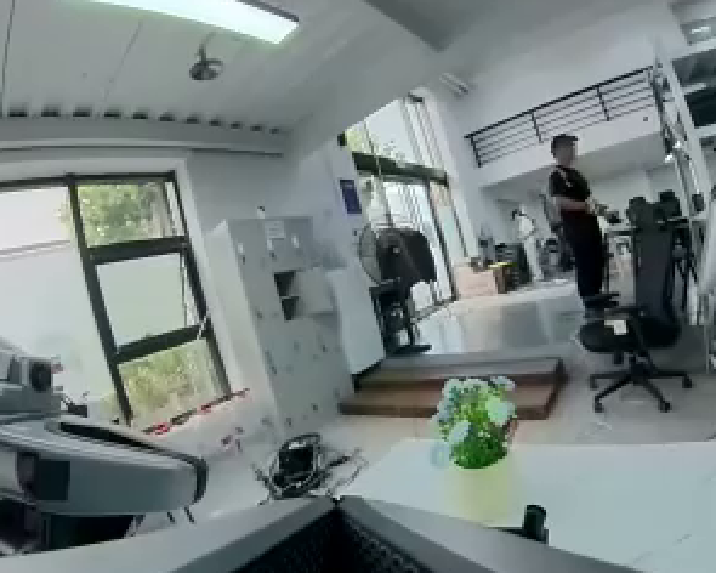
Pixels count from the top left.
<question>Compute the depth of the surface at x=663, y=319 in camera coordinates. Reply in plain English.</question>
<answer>Its depth is about 172 centimetres.</answer>
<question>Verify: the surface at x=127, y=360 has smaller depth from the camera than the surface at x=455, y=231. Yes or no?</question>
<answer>Yes</answer>
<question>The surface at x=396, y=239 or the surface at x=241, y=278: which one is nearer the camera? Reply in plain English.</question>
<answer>That's the surface at x=241, y=278.</answer>
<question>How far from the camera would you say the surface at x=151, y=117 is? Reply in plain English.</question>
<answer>That's 269 centimetres.</answer>
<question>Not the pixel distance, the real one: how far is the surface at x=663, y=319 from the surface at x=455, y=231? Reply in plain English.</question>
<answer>My estimate is 377 centimetres.</answer>
